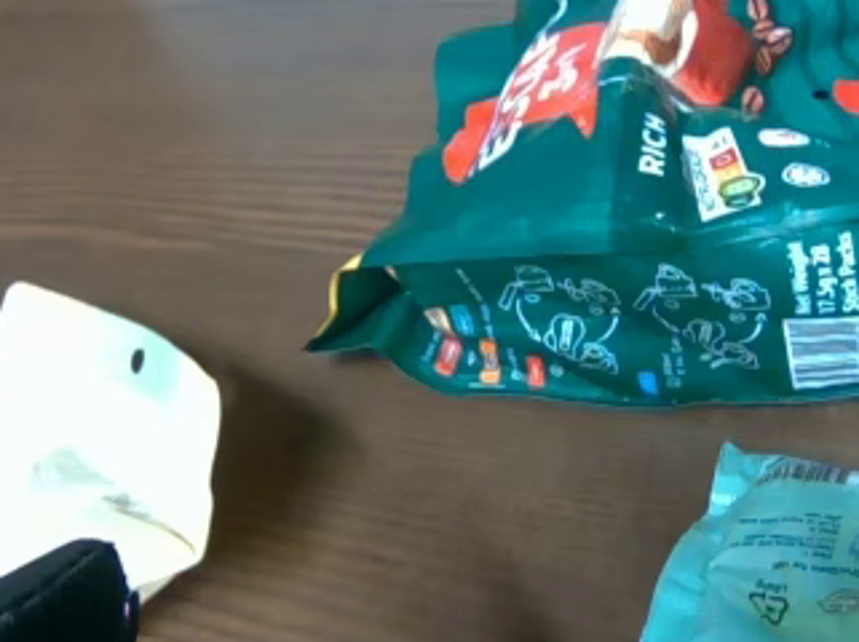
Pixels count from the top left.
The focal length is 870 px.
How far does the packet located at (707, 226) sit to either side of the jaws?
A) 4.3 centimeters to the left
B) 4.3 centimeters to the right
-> B
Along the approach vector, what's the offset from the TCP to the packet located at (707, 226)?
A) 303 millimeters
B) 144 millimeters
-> B
